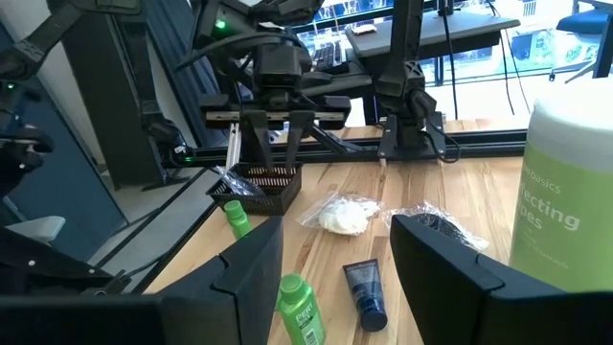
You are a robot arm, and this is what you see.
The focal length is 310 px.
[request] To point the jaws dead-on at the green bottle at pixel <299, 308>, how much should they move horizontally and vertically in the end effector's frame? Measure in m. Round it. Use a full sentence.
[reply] Move the gripper 0.02 meters to the left and 0.16 meters down.
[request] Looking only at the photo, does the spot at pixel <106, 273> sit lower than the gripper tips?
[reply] Yes.
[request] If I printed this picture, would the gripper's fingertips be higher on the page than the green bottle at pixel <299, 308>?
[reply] Yes.
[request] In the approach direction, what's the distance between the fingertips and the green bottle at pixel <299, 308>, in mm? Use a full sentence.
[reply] The forward distance from the fingertips along the gripper's pointing direction to the green bottle at pixel <299, 308> is 125 millimeters.
